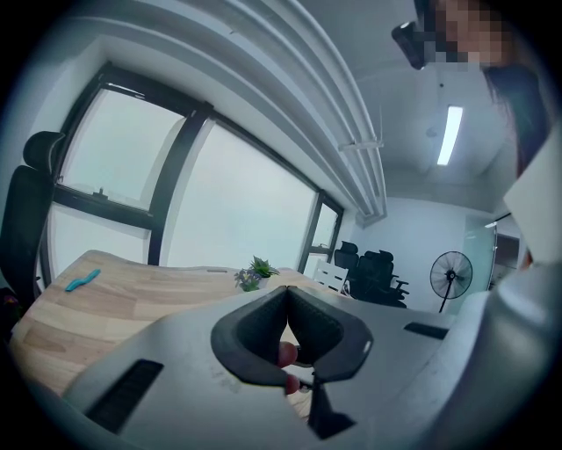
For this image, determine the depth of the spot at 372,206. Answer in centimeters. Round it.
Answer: The depth is 231 centimeters.
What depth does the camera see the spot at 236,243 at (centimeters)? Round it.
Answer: 118 centimeters or so.
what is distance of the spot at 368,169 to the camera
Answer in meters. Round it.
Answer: 1.39 meters from the camera.
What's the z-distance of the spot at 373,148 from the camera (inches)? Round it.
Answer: About 37 inches from the camera.
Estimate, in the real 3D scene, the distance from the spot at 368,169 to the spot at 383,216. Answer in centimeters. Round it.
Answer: approx 180 centimeters
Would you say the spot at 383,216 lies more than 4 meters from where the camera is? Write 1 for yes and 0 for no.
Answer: 0
